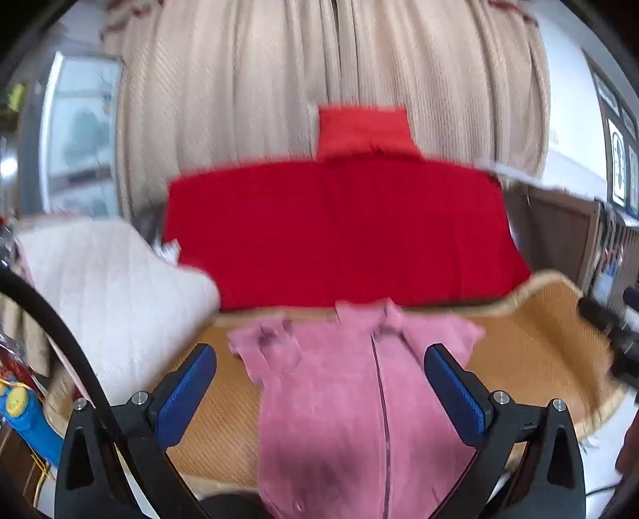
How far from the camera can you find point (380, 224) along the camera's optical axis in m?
0.751

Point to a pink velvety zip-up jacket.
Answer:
(352, 403)

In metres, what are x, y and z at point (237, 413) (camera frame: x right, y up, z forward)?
(-0.142, -0.240, 0.360)

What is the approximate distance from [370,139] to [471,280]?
607 mm

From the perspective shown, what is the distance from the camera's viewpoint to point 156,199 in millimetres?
947

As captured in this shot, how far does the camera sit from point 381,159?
0.776 m

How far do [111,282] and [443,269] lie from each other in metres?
0.990

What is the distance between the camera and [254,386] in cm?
42.6

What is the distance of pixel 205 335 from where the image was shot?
584 mm

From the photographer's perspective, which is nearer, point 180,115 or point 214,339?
point 214,339

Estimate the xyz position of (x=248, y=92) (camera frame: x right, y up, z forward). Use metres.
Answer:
(-0.302, 0.774, 0.806)

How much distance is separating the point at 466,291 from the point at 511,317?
0.186 meters

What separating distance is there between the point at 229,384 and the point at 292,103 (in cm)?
102.8

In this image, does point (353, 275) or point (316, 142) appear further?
point (316, 142)

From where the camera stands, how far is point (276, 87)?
2.654ft

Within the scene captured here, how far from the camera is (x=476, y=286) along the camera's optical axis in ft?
2.280

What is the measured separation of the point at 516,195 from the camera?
823mm

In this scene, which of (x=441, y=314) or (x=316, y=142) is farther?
(x=316, y=142)

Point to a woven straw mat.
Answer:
[224, 430]
